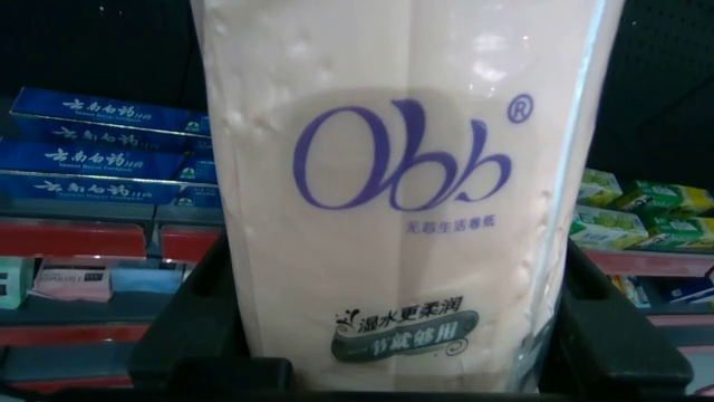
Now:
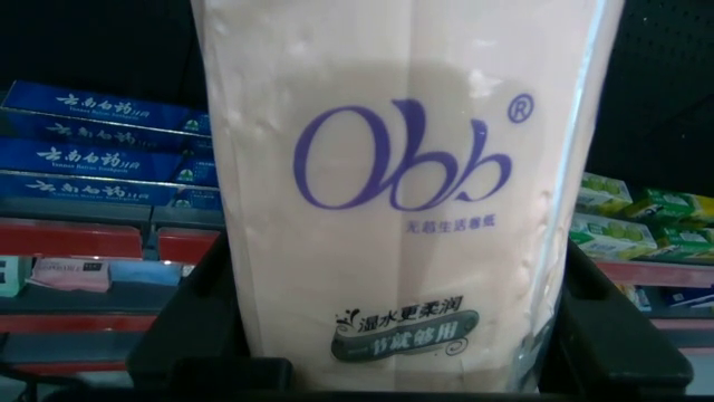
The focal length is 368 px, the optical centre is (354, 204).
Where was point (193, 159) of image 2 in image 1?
[194, 158]
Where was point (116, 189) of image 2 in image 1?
[121, 188]
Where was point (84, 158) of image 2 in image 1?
[89, 158]
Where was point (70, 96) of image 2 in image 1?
[76, 101]
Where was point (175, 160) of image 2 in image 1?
[177, 159]
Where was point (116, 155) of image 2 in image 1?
[120, 155]
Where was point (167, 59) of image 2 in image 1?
[167, 67]
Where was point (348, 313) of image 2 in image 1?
moved
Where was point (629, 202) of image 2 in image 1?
[619, 193]
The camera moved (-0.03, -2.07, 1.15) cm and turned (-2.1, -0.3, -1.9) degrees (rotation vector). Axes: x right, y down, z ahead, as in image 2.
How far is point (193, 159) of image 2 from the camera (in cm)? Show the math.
In image 1: (194, 158)
Lens distortion: small
Corrected for the turn = (194, 158) rotated by (2.1, 0.3, 1.9) degrees = (197, 139)
Parallax in y = 139 − 159 = -20 px
Pixels from centre = 139 − 204 = -65 px
Depth = (focal length × move down − pixels from centre × move ahead) / parallax = (368 × (-2.07) − (-65) × 1.15) / (-20) = (-761.76 − (-74.75)) / (-20) = -687.01 / (-20) = 34.4 cm
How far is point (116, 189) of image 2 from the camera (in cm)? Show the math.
In image 1: (121, 188)
Lens distortion: small
Corrected for the turn = (121, 188) rotated by (2.1, 0.3, 1.9) degrees = (124, 167)
Parallax in y = 167 − 189 = -22 px
Pixels from centre = 167 − 204 = -37 px
Depth = (focal length × move down − pixels from centre × move ahead) / parallax = (368 × (-2.07) − (-37) × 1.15) / (-22) = (-761.76 − (-42.55)) / (-22) = -719.21 / (-22) = 32.7 cm
